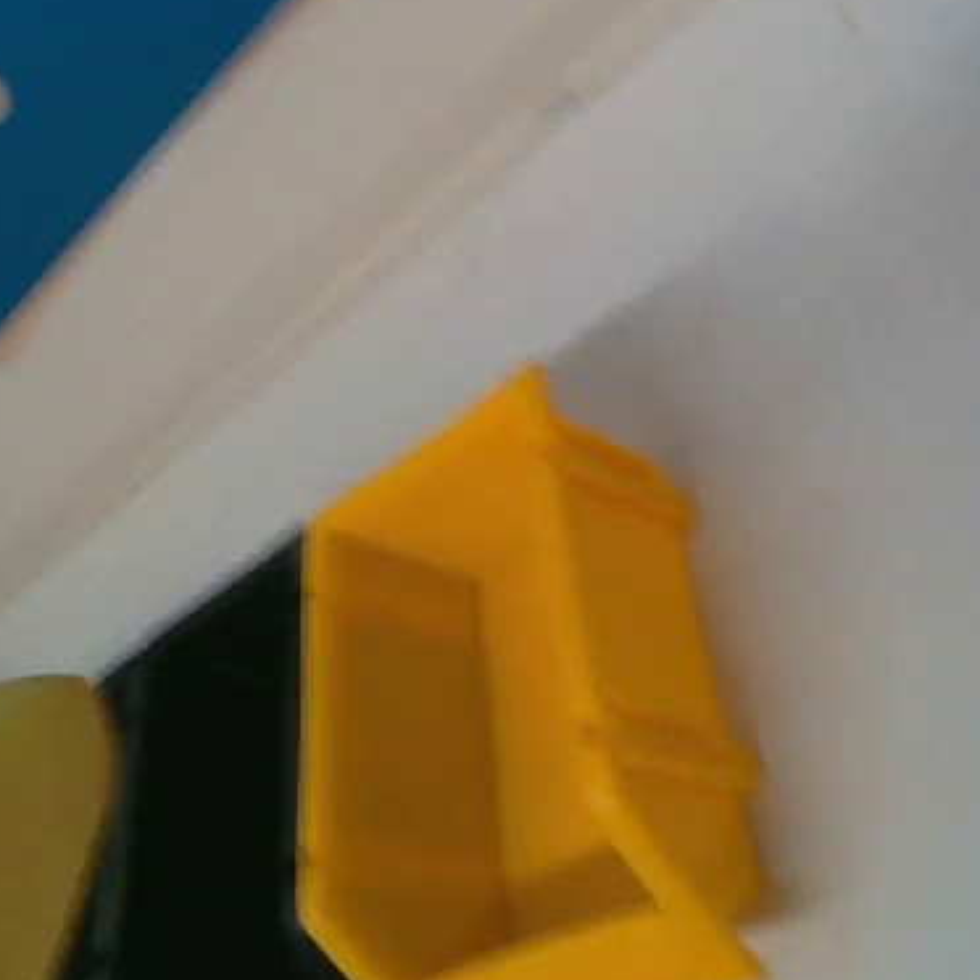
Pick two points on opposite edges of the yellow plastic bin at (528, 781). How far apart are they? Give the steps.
Real size ≈ 13.3 cm
Edge pixels: (306, 680), (715, 680)
Size in the image = 715 - 306 = 409 px
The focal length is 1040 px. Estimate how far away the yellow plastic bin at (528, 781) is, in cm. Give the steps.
Depth = focal length * real size / size in the image = 1040 * 13.3 / 409 = 33.8 cm
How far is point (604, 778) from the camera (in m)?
0.249
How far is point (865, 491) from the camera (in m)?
0.320
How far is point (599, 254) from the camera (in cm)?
45.8
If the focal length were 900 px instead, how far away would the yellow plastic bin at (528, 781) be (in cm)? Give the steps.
Depth = focal length * real size / size in the image = 900 * 13.3 / 409 = 29.3 cm
